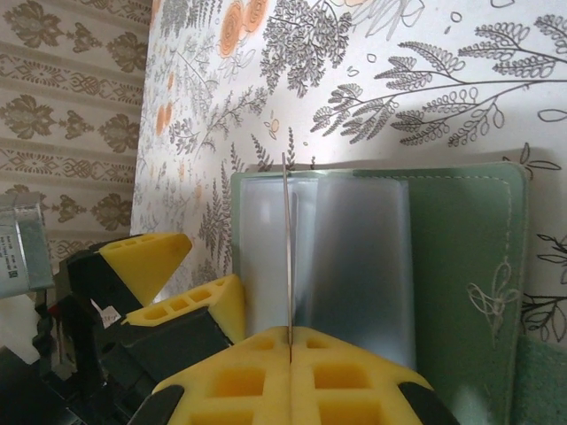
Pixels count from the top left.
Q1. Which would the camera see as farther away: the spot at (190,115) or the spot at (428,56)?
A1. spot at (190,115)

Q2. Which would the camera see as farther away: the spot at (94,250) or the spot at (540,253)?
A2. spot at (94,250)

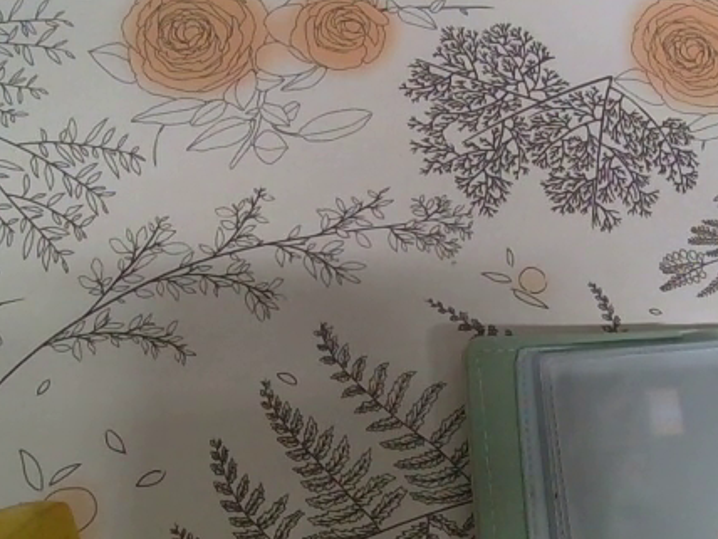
Q3. Which would the camera see as farther away: the spot at (685,93) or the spot at (279,507)?
A3. spot at (685,93)

Q4. Which would the camera see as farther away: the spot at (685,486) or the spot at (205,254)?
A4. spot at (205,254)

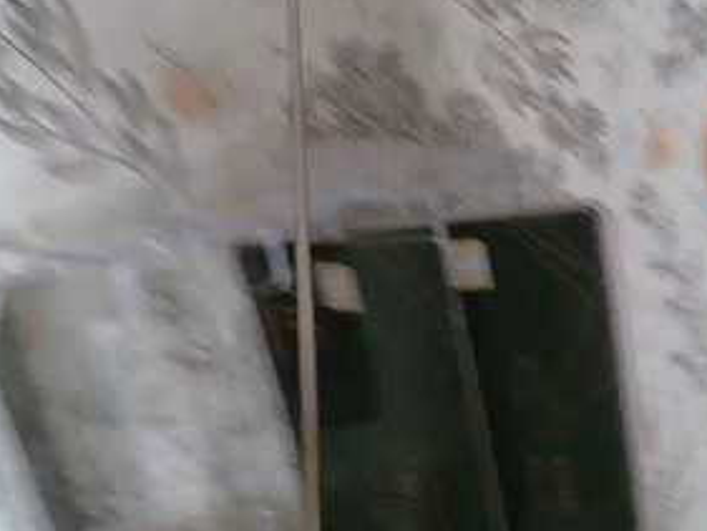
Q5. Which would the camera see as farther away: the spot at (106,398) or the spot at (479,398)?
A5. spot at (106,398)

Q6. Which would the camera see as farther away: the spot at (242,147) or the spot at (434,348)?
A6. spot at (242,147)

